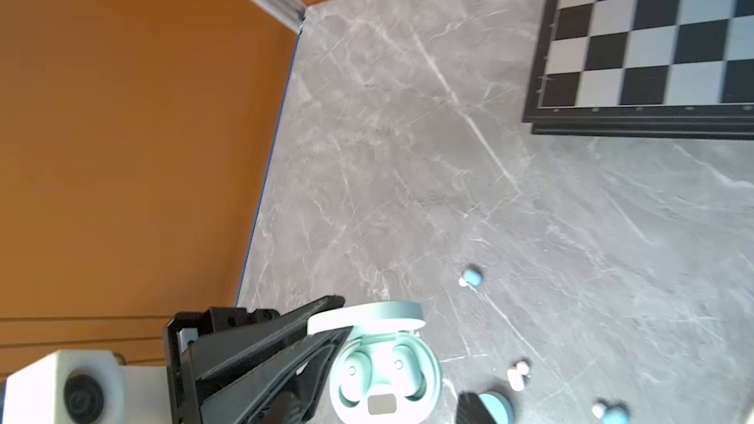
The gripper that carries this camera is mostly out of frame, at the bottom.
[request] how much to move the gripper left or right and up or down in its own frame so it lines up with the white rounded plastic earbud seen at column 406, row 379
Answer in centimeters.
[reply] right 1.5 centimeters / down 6.4 centimeters
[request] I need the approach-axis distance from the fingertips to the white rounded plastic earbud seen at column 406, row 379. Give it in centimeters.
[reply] 6.0 centimeters
